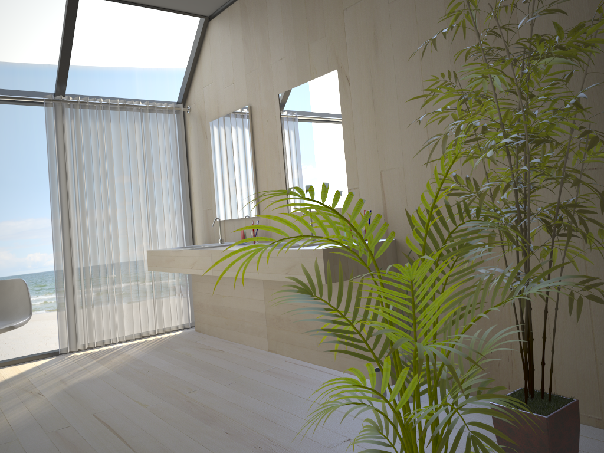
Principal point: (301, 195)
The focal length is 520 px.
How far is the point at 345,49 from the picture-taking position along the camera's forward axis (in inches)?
126

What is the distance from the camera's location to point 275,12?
3768mm

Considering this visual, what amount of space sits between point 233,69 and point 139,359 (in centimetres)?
236

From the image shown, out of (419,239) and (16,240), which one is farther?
(16,240)

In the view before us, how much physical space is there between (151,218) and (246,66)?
1637 mm

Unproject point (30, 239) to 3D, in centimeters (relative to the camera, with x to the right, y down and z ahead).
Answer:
(-685, 113, 1320)

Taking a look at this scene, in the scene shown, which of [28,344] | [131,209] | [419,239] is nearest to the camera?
[419,239]

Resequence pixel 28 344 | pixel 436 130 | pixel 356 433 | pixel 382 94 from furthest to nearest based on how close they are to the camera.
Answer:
pixel 28 344 → pixel 382 94 → pixel 436 130 → pixel 356 433

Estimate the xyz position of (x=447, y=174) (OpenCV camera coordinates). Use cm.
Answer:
(37, -5, 133)

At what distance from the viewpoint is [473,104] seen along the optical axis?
2157 millimetres

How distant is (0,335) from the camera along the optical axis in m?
12.7

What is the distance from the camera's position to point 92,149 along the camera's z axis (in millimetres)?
4429

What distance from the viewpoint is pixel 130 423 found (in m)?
2.57

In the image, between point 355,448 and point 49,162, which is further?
point 49,162

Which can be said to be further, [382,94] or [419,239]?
[382,94]

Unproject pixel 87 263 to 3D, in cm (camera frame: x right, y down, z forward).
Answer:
(-177, 56, 429)

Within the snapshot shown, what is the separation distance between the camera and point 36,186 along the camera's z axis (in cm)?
1335

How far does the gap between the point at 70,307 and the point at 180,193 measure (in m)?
1.33

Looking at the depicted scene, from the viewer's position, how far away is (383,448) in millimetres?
2065

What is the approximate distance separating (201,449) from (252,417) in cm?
37

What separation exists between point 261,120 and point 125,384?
205cm

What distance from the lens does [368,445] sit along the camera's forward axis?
6.92ft

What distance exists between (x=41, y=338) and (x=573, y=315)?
1375 centimetres
